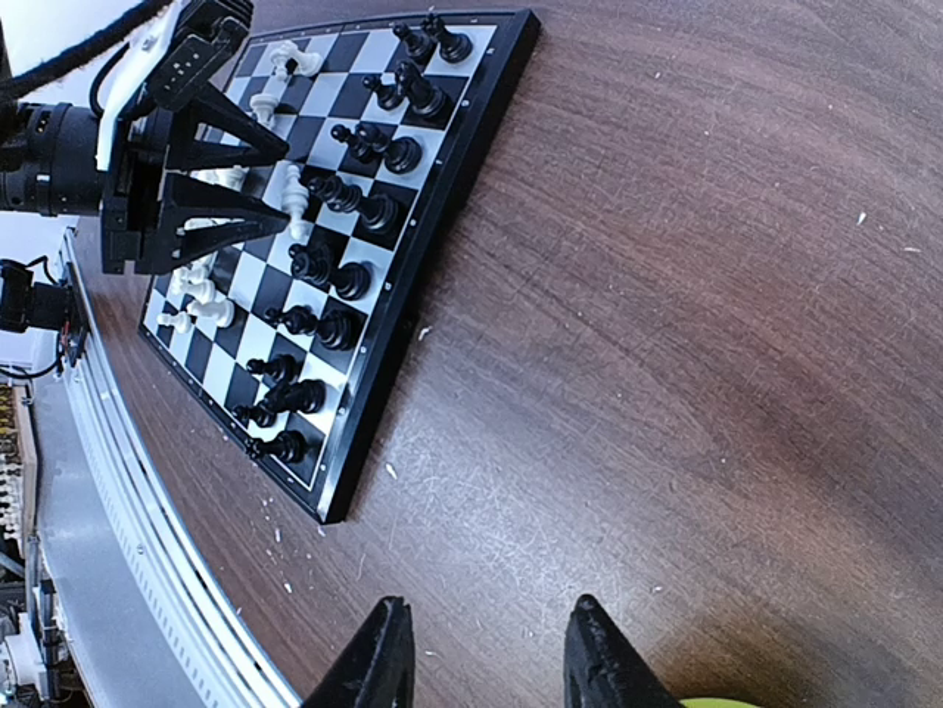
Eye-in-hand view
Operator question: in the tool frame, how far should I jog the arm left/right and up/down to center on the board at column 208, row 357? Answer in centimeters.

18.2 cm to the left, then 3.8 cm down

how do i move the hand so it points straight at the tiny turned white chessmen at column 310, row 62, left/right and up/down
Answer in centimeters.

11.3 cm to the left, then 14.7 cm up

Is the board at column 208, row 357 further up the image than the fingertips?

yes

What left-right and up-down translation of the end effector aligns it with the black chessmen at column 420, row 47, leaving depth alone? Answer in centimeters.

3.3 cm to the left, then 14.1 cm up

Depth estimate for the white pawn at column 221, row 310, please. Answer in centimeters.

28.2 cm

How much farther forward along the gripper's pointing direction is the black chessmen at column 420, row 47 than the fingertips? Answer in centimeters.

21.4 cm

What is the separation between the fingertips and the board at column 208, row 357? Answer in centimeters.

28.1 cm

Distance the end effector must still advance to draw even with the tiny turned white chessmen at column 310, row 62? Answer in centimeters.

26.6 cm

